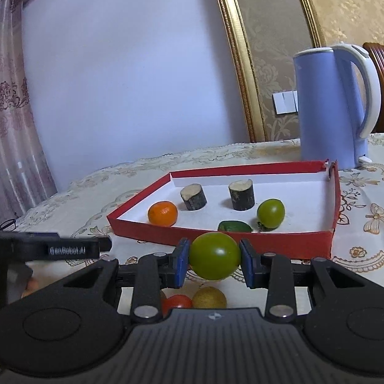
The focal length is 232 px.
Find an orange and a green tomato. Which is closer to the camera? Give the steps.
Orange: at (163, 213), depth ≈ 32.1 cm
Green tomato: at (270, 213), depth ≈ 26.1 cm
Comparison: 26.1 < 32.1
Answer: green tomato
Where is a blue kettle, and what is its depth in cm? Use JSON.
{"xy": [331, 112], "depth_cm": 36.0}
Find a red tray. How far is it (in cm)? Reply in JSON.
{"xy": [294, 245], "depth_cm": 20.6}
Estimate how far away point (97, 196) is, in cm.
56.8
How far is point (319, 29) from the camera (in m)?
0.736
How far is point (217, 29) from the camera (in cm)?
87.1
